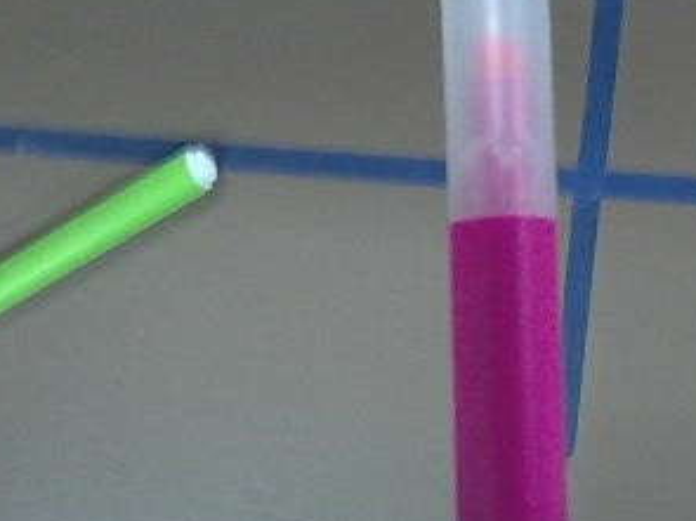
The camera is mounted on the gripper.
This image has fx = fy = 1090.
please estimate depth for the spot at pixel 83,243
I need it in centimeters. No need to be exact. about 39 centimetres
Tell me the distance between the camera and the spot at pixel 270,81. I need it in centimeters. No need to be exact. about 38 centimetres
If I'm looking through this camera, how far away is the spot at pixel 86,119 (centimeters)? No need to be exact. about 39 centimetres
Okay, the spot at pixel 475,328 versus the spot at pixel 95,406: which one's closer to the camera? the spot at pixel 475,328
Distance between the spot at pixel 270,81 and the spot at pixel 331,456 please
I need it in centimeters. No need to be exact. about 14 centimetres
distance camera the spot at pixel 331,456
I need it in centimeters. No need to be exact. about 42 centimetres
From this vantage point, how far off is the spot at pixel 123,185 (centimeters)? No need to be exact. about 40 centimetres
